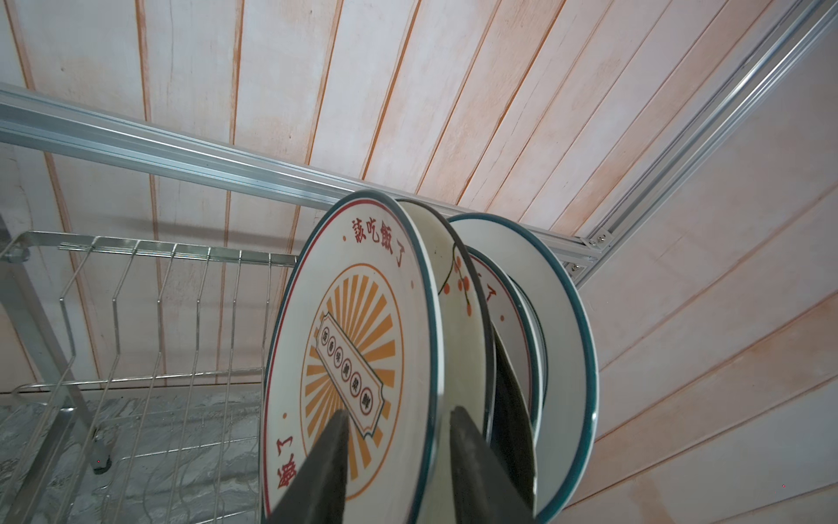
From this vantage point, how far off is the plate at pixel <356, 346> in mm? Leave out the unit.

167

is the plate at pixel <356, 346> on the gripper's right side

no

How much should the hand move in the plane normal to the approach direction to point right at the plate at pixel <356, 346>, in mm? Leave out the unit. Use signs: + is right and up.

(-27, -28)

